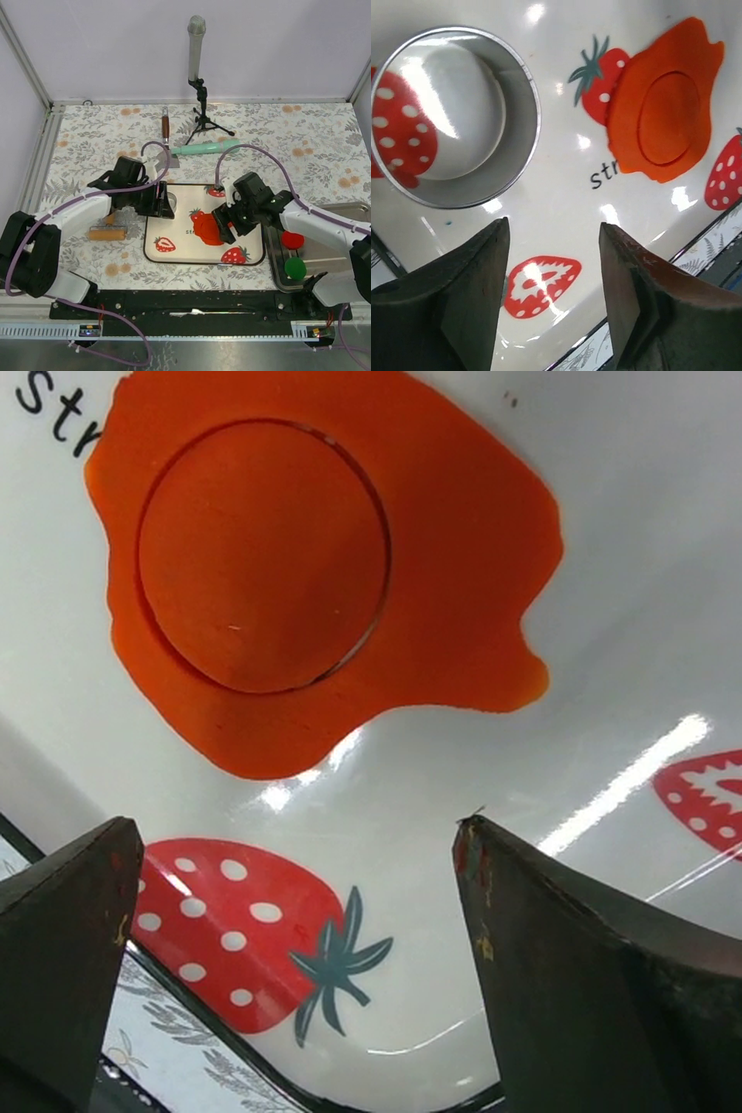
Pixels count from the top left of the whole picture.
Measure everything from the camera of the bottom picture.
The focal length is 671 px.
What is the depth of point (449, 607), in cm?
16.1
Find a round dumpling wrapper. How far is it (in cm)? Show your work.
Position in the image: (264, 554)
Opposite edges: (172, 465), (353, 646)
Apparent size = sqrt((353 - 172)**2 + (646 - 465)**2) = 256 px
Actual size ~ 6.3 cm
Depth = focal length * actual size / apparent size = 671 * 6.3 / 256 = 16.5 cm
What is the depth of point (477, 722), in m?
0.170
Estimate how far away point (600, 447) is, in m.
0.143
